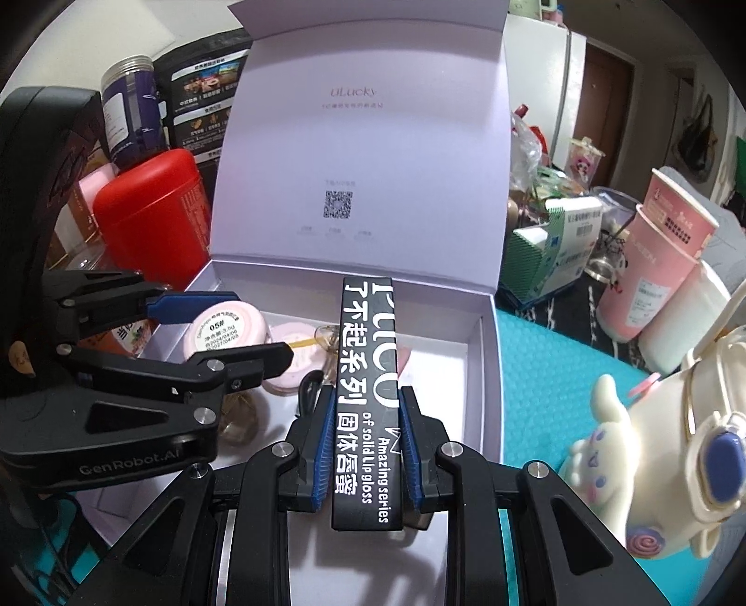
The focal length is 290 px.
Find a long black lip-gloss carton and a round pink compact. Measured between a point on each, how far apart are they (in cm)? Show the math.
Long black lip-gloss carton: pixel (366, 478), depth ≈ 9.1 cm
Round pink compact: pixel (229, 325), depth ≈ 13.3 cm
Difference across the image ≈ 8.8 cm
Depth difference = 13.3 - 9.1 = 4.2 cm
Distance = √(difference across the image² + depth difference²) = √(8.8² + 4.2²) = 9.8 cm
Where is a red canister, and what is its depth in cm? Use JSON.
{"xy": [151, 213], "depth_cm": 15.2}
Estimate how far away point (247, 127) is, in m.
0.178
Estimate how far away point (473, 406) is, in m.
0.166
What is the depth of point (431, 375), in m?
0.198
